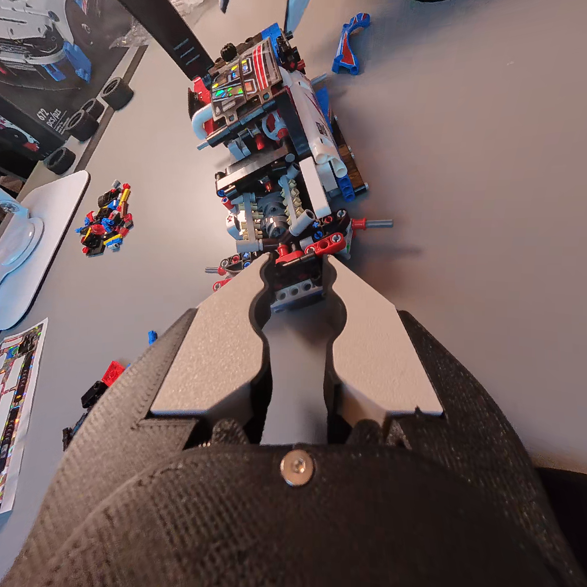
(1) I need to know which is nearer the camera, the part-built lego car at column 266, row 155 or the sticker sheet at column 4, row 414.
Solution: part-built lego car
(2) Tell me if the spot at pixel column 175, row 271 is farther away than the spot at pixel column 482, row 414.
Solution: Yep.
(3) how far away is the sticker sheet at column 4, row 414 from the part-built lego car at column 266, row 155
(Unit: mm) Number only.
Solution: 321
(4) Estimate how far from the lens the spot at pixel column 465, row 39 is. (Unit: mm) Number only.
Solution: 194
